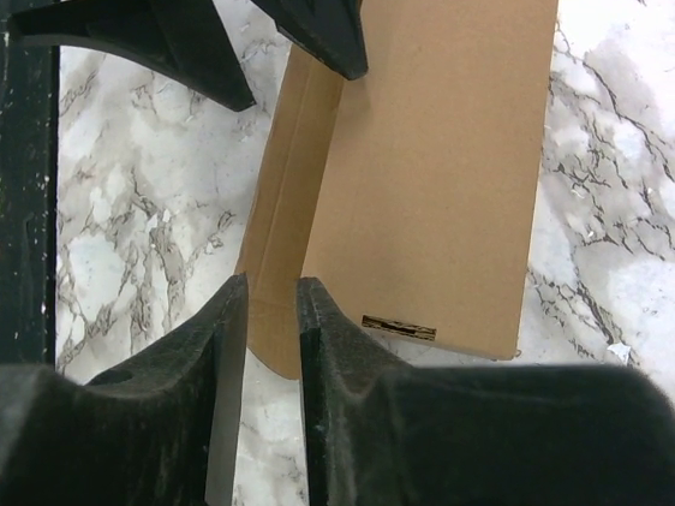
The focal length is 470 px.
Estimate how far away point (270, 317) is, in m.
0.238
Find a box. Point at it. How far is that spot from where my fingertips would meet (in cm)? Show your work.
Where the fingertips would meet: pixel (271, 285), depth ≈ 14.9 cm
Box: pixel (395, 191), depth ≈ 21.0 cm
Forward = object depth − fingertip depth = 21.0 − 14.9 = 6.1 cm
Right of the fingertips ≈ 5.2 cm
Down from the fingertips ≈ -3.4 cm
Straight-line distance = √(forward² + right² + down²) = √(6.1² + 5.2² + (-3.4)²) = 8.7 cm
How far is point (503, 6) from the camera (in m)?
0.218
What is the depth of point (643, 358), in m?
0.214
